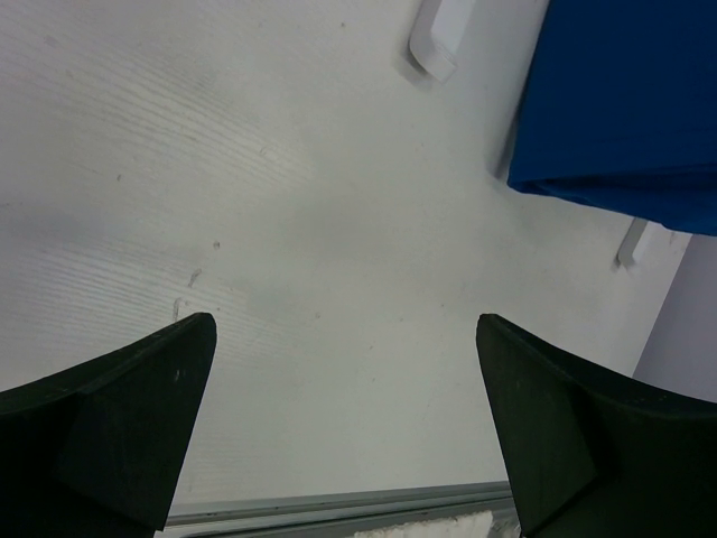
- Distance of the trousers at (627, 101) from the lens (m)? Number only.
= 0.312
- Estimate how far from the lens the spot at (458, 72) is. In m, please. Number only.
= 0.334
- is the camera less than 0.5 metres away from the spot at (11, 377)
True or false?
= true
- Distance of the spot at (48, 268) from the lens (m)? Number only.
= 0.205
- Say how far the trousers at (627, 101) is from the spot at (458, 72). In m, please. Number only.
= 0.123
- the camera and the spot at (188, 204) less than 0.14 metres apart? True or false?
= false
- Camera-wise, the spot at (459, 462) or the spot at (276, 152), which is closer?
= spot at (276, 152)
